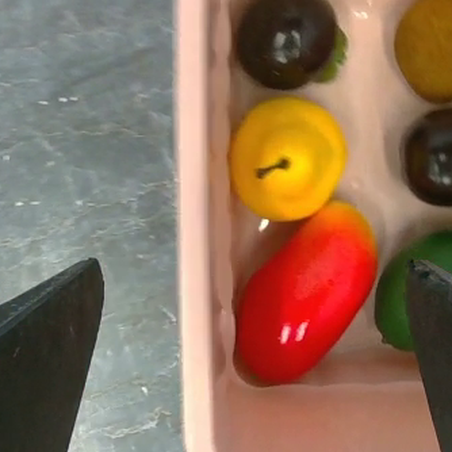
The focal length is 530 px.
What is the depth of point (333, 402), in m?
0.31
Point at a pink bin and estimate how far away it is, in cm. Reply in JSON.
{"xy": [192, 288], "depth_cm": 22.0}
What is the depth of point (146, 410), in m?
0.36
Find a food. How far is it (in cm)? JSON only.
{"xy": [292, 159], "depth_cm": 28.4}
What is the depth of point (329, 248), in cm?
31.3
